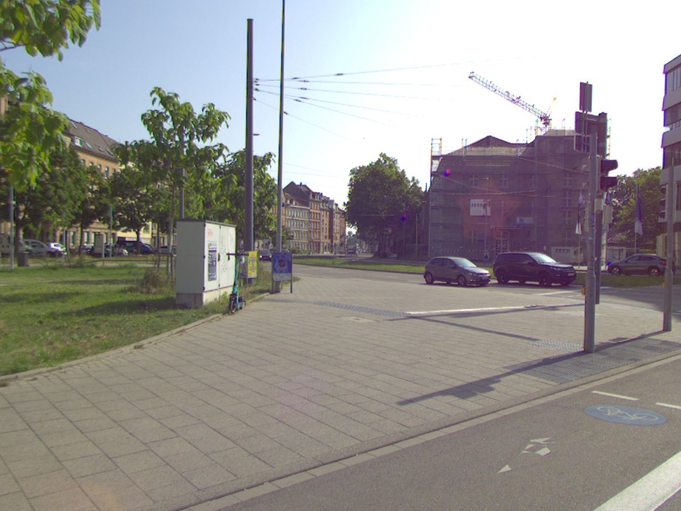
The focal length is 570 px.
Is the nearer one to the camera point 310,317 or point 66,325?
point 66,325

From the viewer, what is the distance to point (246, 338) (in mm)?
8734

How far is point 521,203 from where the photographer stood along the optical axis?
6904 cm

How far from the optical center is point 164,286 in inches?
634

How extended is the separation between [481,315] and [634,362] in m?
4.70

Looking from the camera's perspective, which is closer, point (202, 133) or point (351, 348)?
point (351, 348)

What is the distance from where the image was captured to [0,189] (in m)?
41.6

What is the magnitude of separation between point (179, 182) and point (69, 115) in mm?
9356

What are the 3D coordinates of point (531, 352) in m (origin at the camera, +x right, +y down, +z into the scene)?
(2.90, 1.42, 8.59)

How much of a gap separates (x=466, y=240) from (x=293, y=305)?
187 ft

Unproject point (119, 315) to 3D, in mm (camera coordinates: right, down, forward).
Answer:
(-4083, 1058, 10636)

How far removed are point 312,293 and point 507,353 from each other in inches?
391

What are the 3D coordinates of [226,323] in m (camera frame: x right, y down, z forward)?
(-2.02, 1.17, 10.17)

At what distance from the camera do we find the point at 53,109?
706 cm

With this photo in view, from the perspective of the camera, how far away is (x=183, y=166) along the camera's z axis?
18.2 meters

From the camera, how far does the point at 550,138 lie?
232 ft

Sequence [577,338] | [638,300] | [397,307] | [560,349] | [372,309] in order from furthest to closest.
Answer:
[638,300], [397,307], [372,309], [577,338], [560,349]

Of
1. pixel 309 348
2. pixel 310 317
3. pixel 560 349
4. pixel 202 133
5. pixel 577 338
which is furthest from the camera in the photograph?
pixel 202 133

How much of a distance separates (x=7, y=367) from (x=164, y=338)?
2436mm

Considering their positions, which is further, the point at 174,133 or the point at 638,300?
the point at 638,300

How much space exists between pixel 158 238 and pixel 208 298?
17.1ft

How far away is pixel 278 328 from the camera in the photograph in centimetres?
979

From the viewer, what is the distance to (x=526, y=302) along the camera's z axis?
1709 centimetres
